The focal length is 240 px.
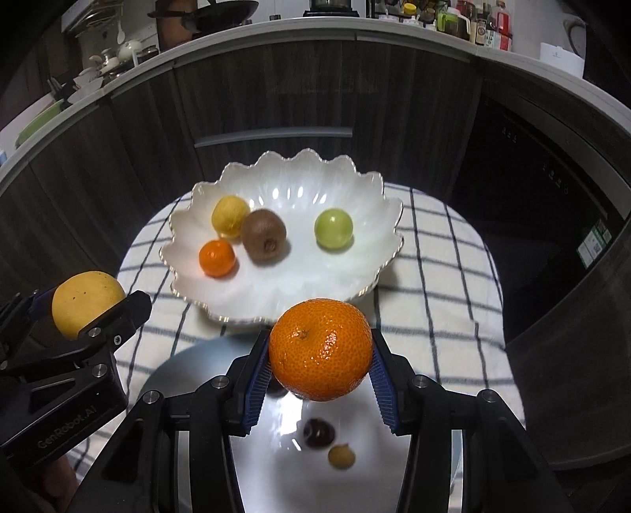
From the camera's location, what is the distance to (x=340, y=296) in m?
0.249

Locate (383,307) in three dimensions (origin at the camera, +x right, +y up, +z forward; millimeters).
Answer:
(72, -41, 268)

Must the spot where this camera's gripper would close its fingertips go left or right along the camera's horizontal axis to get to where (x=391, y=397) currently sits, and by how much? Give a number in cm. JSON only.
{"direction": "right", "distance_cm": 2.2}

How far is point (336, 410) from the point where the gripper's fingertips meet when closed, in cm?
11.7

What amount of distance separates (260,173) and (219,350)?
27.2cm

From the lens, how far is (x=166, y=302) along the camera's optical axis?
0.904ft

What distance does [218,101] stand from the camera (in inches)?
24.55

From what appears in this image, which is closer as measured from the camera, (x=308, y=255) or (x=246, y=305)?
(x=246, y=305)

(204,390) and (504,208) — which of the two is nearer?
(204,390)

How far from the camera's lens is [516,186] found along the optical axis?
0.430 m

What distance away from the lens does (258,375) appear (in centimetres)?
8.4

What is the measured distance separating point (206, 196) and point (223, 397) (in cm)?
32.4

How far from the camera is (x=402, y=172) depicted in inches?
32.32

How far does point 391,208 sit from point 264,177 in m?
0.208

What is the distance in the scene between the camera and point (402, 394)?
6.8cm

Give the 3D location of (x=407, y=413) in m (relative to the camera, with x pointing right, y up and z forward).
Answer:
(0.027, -0.043, 0.062)

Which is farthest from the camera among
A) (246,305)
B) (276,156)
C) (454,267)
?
(276,156)

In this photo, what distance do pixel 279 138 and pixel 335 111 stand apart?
217mm

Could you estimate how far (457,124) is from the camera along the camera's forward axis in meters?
0.620

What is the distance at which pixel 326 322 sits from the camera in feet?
0.323

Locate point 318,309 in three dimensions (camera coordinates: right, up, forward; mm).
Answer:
(0, -16, 104)

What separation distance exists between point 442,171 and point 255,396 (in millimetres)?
962

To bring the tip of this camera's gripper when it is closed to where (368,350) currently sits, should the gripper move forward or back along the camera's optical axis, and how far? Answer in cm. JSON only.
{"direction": "back", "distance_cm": 3.2}

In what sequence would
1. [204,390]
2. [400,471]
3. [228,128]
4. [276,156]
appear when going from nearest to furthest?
1. [204,390]
2. [400,471]
3. [276,156]
4. [228,128]

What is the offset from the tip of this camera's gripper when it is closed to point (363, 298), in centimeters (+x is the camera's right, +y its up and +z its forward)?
(5.0, 0.6, 14.8)

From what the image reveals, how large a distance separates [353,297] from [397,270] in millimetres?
123

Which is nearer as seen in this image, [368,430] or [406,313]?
[368,430]
